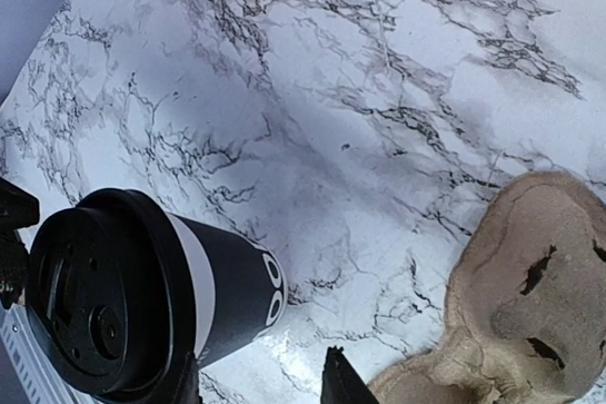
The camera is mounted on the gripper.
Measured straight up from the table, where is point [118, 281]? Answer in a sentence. Point [118, 281] is 12.7 cm above the table.
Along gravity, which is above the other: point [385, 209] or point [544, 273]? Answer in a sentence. The one that's higher is point [544, 273].
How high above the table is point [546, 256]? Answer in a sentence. Measured up from the table, point [546, 256] is at 4.7 cm.
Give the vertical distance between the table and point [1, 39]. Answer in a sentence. Relative to the table, the height of point [1, 39] is 3.8 cm.
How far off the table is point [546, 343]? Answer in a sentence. Point [546, 343] is 4.9 cm above the table.
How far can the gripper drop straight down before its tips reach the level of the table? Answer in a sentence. The tool tip's height over the table is 11.8 cm.
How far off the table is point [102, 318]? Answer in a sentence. Relative to the table, the height of point [102, 318] is 12.2 cm.
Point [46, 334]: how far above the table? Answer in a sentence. Point [46, 334] is 12.3 cm above the table.
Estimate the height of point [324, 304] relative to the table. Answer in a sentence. Measured up from the table, point [324, 304] is at 0.0 cm.
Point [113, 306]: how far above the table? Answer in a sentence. Measured up from the table, point [113, 306] is at 12.5 cm.
